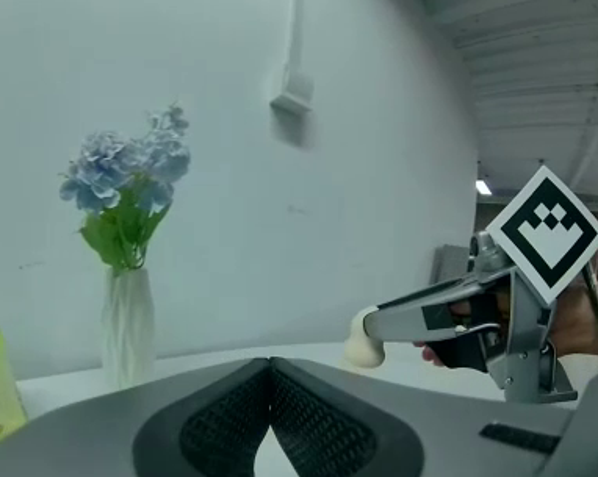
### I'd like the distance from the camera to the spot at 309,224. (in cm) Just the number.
59.2

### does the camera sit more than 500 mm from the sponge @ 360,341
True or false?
false

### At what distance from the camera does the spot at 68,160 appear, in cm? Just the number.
25.5

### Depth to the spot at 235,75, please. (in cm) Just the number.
41.7

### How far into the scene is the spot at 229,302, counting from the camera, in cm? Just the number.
47.2

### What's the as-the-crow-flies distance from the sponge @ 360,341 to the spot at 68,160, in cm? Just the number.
46.3

